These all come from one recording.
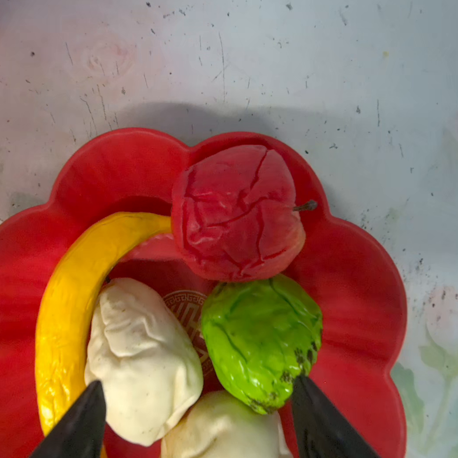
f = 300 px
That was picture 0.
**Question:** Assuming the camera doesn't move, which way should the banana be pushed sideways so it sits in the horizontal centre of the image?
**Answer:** Right.

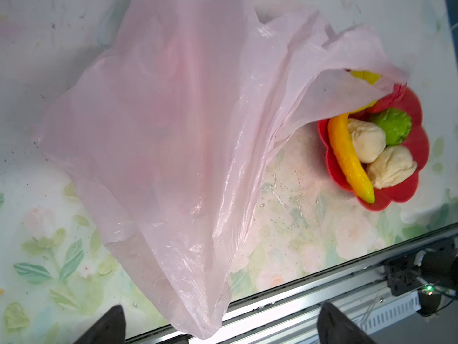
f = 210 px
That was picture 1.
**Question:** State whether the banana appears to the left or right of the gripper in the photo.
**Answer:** Right.

